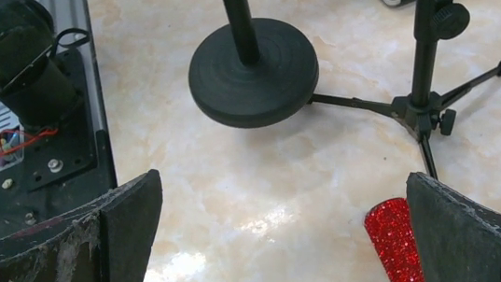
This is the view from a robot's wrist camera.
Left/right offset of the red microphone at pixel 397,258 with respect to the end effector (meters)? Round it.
right: 0.07 meters
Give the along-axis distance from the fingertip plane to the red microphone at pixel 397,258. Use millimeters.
roughly 26 millimeters
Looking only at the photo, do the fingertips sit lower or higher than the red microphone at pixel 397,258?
higher
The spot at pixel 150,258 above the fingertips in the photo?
no
